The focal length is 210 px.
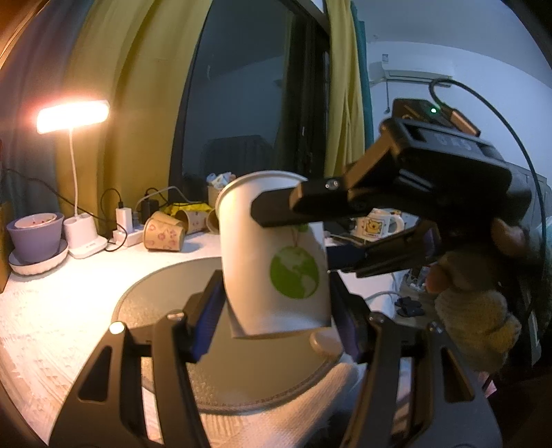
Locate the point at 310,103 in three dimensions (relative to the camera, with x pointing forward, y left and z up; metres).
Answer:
(1.154, -0.223, 0.748)

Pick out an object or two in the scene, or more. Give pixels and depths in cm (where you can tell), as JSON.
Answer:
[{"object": "white paper cup", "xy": [273, 255], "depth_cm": 9.3}, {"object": "round grey mat", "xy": [166, 293], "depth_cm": 27.2}, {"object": "purple bowl", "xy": [35, 234]}, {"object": "lit desk lamp", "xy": [72, 117]}]

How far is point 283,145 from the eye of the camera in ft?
4.17

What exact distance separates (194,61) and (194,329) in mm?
827

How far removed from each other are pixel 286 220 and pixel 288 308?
38 millimetres

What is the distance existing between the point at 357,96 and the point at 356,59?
32.3 centimetres

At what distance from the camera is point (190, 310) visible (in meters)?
0.08

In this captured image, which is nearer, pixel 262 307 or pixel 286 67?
pixel 262 307

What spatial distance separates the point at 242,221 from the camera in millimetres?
103

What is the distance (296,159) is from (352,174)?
4.031ft

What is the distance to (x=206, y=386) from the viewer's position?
14.0 centimetres

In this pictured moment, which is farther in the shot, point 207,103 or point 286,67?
point 286,67

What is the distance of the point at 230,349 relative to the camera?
190 mm

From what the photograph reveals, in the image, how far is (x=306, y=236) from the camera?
0.327 feet

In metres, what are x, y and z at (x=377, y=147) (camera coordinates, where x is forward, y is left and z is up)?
(0.064, -0.036, 0.026)

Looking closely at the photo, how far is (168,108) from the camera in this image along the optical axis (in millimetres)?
467

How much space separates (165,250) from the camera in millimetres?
425

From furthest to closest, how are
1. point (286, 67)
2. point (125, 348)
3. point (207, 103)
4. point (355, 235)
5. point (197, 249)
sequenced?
point (286, 67) > point (207, 103) > point (355, 235) > point (197, 249) > point (125, 348)
